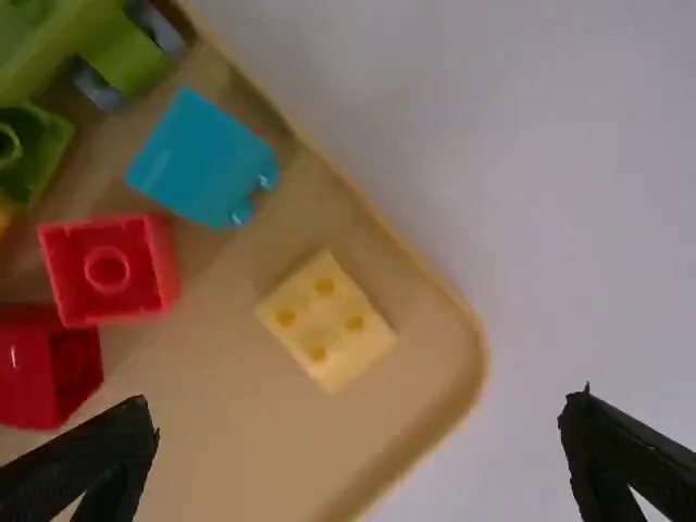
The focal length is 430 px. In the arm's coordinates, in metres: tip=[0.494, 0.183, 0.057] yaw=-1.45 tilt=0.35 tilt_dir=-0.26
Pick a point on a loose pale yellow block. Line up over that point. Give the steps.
Loose pale yellow block: at (326, 321)
Where the gripper would land: (337, 342)
Gap right in the picture ≈ -0.004 m
Gap up in the picture ≈ 0.008 m
Picture right, in the arm's axes = (cos(yaw), sin(yaw)) = (cos(-1.45), sin(-1.45)) = (0.121, -0.993)
Picture up, in the arm's axes = (-sin(yaw), cos(yaw)) = (0.993, 0.121)
Move = gap right × picture right + gap up × picture up = -0.004 × (0.121, -0.993) + 0.008 × (0.993, 0.121) = (0.007, 0.005) m
Target = tip + move = (0.494, 0.183) + (0.007, 0.005) = (0.501, 0.188) m
Distance to move = √(0.007² + 0.005²) = 0.009 m
Lined up to begin with (within 0.02 m)? 0.009 < 0.02, so yes
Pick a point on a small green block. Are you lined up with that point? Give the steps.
Small green block: at (32, 163)
Where the gripper would land: (337, 342)
Gap right in the picture ≈ -0.096 m
Gap up in the picture ≈ 0.061 m
Picture right, in the arm's axes = (cos(yaw), sin(yaw)) = (cos(-1.45), sin(-1.45)) = (0.121, -0.993)
Picture up, in the arm's axes = (-sin(yaw), cos(yaw)) = (0.993, 0.121)
Move = gap right × picture right + gap up × picture up = -0.096 × (0.121, -0.993) + 0.061 × (0.993, 0.121) = (0.049, 0.103) m
Target = tip + move = (0.494, 0.183) + (0.049, 0.103) = (0.543, 0.286) m
Distance to move = √(0.049² + 0.103²) = 0.114 m
Lined up (within 0.02 m)? 0.114 ≥ 0.02, so no
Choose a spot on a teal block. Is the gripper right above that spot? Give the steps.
Teal block: at (201, 159)
Where the gripper would land: (337, 342)
Gap right in the picture ≈ -0.041 m
Gap up in the picture ≈ 0.061 m
Picture right, in the arm's axes = (cos(yaw), sin(yaw)) = (cos(-1.45), sin(-1.45)) = (0.121, -0.993)
Picture up, in the arm's axes = (-sin(yaw), cos(yaw)) = (0.993, 0.121)
Move = gap right × picture right + gap up × picture up = -0.041 × (0.121, -0.993) + 0.061 × (0.993, 0.121) = (0.056, 0.048) m
Target = tip + move = (0.494, 0.183) + (0.056, 0.048) = (0.550, 0.231) m
Distance to move = √(0.056² + 0.048²) = 0.074 m
Lined up (within 0.02 m)? 0.074 ≥ 0.02, so no
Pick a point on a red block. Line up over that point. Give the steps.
Red block: at (108, 272)
Where the gripper would land: (337, 342)
Gap right in the picture ≈ -0.073 m
Gap up in the picture ≈ 0.027 m
Picture right, in the arm's axes = (cos(yaw), sin(yaw)) = (cos(-1.45), sin(-1.45)) = (0.121, -0.993)
Picture up, in the arm's axes = (-sin(yaw), cos(yaw)) = (0.993, 0.121)
Move = gap right × picture right + gap up × picture up = -0.073 × (0.121, -0.993) + 0.027 × (0.993, 0.121) = (0.018, 0.076) m
Target = tip + move = (0.494, 0.183) + (0.018, 0.076) = (0.512, 0.259) m
Distance to move = √(0.018² + 0.076²) = 0.078 m
Lined up to begin with (within 0.02 m)? 0.078 ≥ 0.02, so no
